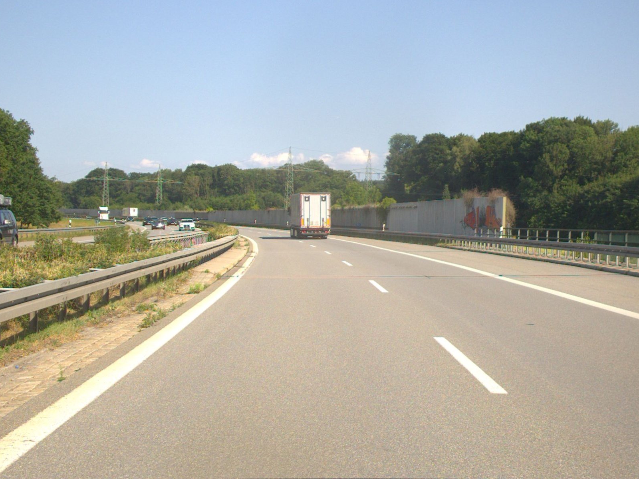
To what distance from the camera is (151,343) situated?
1702 cm

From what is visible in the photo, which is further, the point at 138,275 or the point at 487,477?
the point at 138,275

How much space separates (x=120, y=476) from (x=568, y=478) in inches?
106

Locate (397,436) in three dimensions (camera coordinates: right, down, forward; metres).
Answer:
(0.56, 1.40, 9.79)

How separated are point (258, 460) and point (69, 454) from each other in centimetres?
127

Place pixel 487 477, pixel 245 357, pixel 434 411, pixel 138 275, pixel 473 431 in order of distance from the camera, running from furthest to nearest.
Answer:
pixel 138 275 > pixel 245 357 > pixel 434 411 > pixel 473 431 > pixel 487 477

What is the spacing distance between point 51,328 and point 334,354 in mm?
3962

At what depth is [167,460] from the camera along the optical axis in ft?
28.6

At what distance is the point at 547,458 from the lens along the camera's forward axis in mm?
8849

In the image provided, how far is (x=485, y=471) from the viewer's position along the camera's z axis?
8.37 m

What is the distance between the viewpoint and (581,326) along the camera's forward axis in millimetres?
19992

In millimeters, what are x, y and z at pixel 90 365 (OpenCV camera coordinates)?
(-2433, 1335, 14608)

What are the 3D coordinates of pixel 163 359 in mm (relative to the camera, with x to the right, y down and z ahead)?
(-1723, 1308, 15092)

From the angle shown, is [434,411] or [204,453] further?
[434,411]

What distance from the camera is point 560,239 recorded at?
174ft

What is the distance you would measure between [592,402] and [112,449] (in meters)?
4.38

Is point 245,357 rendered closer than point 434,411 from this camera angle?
No

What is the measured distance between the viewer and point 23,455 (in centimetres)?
901

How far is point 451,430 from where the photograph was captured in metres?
10.1

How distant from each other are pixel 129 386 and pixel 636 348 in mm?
6840

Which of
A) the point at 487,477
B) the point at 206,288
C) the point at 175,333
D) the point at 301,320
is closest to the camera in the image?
the point at 487,477

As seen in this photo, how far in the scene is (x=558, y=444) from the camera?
9.50m

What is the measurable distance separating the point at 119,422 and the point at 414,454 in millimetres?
2596
